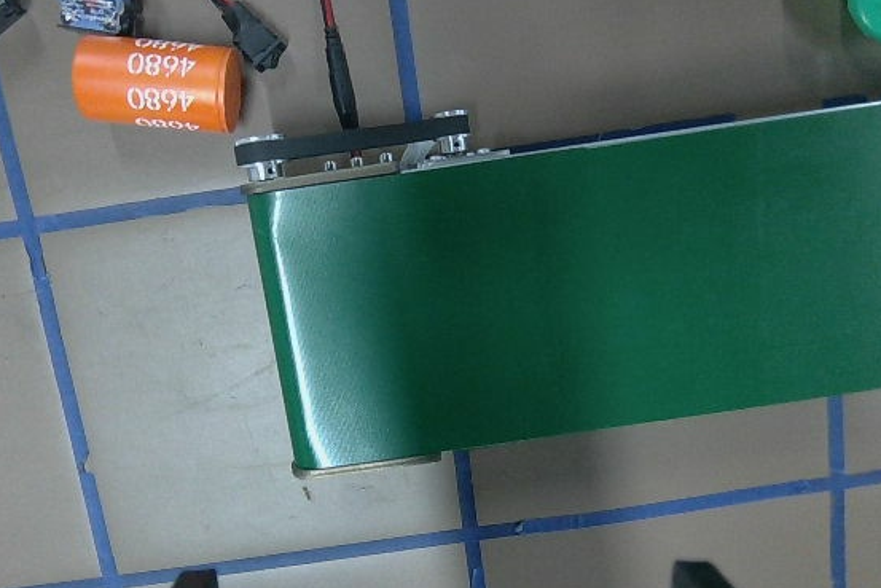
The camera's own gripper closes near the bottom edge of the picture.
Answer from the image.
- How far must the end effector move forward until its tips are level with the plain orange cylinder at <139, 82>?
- ~243 mm.
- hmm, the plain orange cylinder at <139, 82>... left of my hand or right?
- Left.
